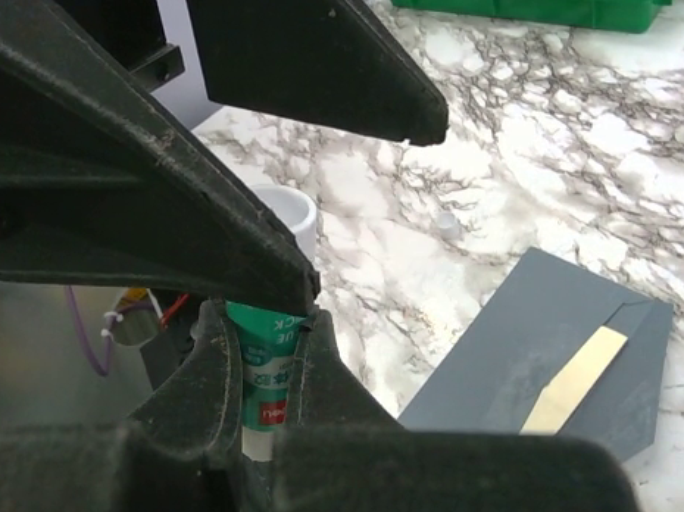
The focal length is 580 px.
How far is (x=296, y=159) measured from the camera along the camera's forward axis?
72.2 centimetres

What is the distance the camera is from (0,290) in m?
0.79

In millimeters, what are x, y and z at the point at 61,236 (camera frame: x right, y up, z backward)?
(-60, 4, -119)

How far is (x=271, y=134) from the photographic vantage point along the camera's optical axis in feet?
2.52

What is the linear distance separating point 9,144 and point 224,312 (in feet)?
0.18

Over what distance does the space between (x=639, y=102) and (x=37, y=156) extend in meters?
0.61

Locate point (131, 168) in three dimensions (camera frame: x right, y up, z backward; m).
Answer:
(-0.036, 0.015, -0.096)

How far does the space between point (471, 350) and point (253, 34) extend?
40.0 centimetres

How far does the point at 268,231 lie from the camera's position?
0.324ft

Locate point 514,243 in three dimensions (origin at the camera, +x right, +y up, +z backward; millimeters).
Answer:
(159, 12, -548)

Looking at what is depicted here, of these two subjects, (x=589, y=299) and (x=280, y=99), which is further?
(x=589, y=299)

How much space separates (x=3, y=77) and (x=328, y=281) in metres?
0.51

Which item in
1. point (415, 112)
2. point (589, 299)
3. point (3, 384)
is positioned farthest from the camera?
point (3, 384)

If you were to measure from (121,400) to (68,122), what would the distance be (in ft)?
1.88

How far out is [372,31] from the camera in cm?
13.7

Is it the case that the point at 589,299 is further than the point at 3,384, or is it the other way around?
the point at 3,384

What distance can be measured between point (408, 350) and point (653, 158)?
28.8 cm

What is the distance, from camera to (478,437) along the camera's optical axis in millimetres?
35

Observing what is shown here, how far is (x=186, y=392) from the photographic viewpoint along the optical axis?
8.9 cm

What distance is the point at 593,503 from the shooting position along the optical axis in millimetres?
33

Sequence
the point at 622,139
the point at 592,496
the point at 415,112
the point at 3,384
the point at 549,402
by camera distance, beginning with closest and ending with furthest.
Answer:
1. the point at 592,496
2. the point at 415,112
3. the point at 549,402
4. the point at 622,139
5. the point at 3,384

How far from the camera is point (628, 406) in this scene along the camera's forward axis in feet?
1.38
